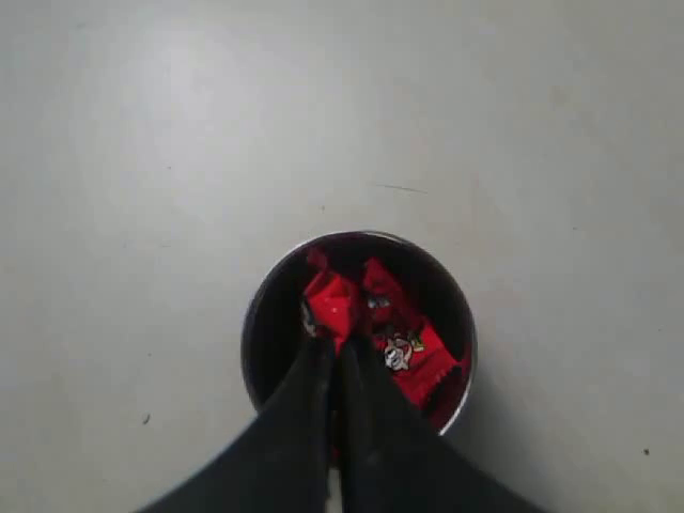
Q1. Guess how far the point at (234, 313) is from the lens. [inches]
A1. 9.2 in

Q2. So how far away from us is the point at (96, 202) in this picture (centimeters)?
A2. 25.6 cm

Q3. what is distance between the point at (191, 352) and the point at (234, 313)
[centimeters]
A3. 2.4 cm

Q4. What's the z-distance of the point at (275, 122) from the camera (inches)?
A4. 10.3 in

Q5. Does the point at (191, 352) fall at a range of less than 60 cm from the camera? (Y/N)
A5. Y

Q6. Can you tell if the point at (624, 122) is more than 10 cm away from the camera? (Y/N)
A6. Y

